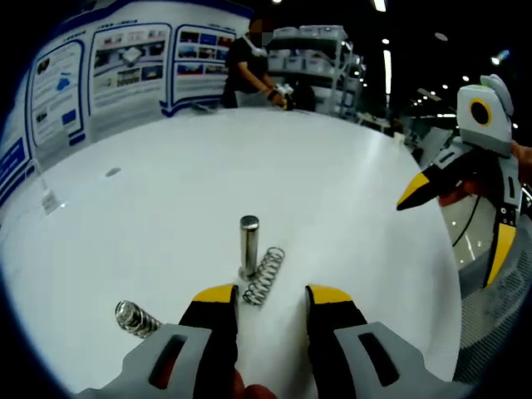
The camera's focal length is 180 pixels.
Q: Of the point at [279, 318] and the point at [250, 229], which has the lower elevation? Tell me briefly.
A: The point at [279, 318] is lower.
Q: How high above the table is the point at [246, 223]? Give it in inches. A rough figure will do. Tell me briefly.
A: Its height is 2 in.
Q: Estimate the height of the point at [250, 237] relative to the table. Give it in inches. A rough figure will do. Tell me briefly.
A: Its height is 2 in.
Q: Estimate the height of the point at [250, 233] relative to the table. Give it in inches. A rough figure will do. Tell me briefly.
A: Its height is 2 in.
